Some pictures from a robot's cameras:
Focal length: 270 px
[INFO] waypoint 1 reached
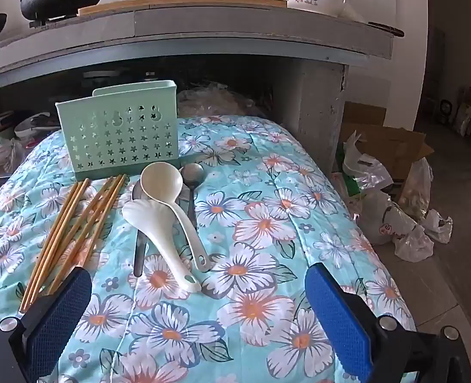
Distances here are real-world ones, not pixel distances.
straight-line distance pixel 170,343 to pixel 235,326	5.6 cm
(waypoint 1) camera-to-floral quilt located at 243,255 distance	27.6 cm
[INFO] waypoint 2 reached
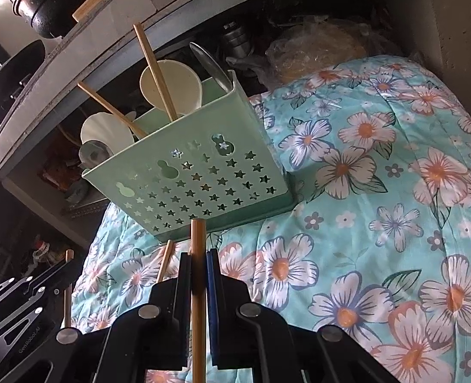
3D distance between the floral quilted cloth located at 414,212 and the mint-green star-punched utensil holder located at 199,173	19.9 cm
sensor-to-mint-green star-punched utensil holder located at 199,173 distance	24.7 cm
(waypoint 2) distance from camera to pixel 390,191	21.3 cm
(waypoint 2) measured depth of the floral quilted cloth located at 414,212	18.7 cm
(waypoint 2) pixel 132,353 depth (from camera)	5.7 cm
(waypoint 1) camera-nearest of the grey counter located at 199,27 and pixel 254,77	The grey counter located at 199,27
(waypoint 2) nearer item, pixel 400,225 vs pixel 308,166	Pixel 400,225
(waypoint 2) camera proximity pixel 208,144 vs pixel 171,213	Pixel 208,144
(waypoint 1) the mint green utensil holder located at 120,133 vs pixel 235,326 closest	Pixel 235,326
